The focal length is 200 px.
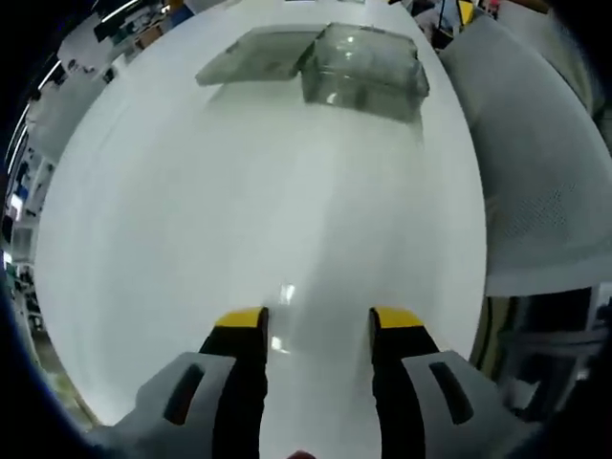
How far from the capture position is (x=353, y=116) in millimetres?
173

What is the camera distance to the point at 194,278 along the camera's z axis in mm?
131

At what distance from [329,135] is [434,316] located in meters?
0.171

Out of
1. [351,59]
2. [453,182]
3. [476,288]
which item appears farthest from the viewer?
[351,59]

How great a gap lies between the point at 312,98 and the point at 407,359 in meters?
0.211

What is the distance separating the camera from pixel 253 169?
0.514 ft

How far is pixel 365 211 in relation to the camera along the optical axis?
14.5cm

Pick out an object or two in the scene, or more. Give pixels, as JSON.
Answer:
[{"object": "small transparent divider", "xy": [283, 295]}, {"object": "chair", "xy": [545, 182]}]

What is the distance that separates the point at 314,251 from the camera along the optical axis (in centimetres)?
13.7

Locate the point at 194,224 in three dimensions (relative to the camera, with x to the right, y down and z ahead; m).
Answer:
(-0.097, 0.001, 0.144)

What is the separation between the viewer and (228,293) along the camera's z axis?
12.8 centimetres

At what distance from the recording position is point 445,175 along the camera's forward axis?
0.155 meters

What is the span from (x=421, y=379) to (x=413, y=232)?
11.0 centimetres

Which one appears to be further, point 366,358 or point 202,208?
point 202,208

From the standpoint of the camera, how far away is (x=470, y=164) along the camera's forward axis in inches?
6.27

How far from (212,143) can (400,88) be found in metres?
0.176

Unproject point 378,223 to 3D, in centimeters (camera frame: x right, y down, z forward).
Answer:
(4.6, 0.0, 14.2)

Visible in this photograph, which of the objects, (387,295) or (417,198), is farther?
(417,198)
